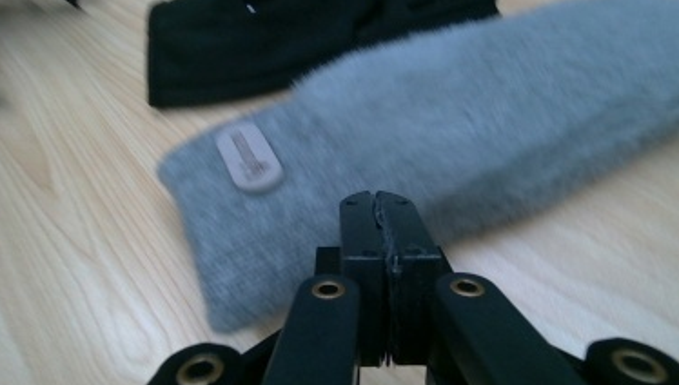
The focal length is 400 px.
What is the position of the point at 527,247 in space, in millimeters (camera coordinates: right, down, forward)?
(70, 21, 146)

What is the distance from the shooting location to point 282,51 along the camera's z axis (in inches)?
7.68

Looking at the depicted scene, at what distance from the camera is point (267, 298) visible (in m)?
0.12

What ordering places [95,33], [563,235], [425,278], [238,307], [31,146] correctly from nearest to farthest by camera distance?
[425,278]
[238,307]
[563,235]
[31,146]
[95,33]

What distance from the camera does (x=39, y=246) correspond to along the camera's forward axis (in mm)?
169

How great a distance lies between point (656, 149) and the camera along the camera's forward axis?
0.16 meters

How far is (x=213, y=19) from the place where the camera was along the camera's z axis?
8.13 inches

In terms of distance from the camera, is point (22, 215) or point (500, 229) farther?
point (22, 215)

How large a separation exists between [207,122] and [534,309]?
0.16m

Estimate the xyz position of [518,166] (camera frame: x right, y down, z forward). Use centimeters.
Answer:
(6.5, -1.0, 14.4)

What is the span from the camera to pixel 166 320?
0.479ft

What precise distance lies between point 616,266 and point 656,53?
0.287 ft

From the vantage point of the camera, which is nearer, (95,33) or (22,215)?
(22,215)

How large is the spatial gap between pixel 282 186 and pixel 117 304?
8.1cm

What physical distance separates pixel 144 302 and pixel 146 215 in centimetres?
3.9

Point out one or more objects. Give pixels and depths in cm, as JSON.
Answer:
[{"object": "mitten", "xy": [463, 131], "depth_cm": 14.8}]

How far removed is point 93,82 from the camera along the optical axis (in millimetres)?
222

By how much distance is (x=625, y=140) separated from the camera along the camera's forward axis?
152 millimetres
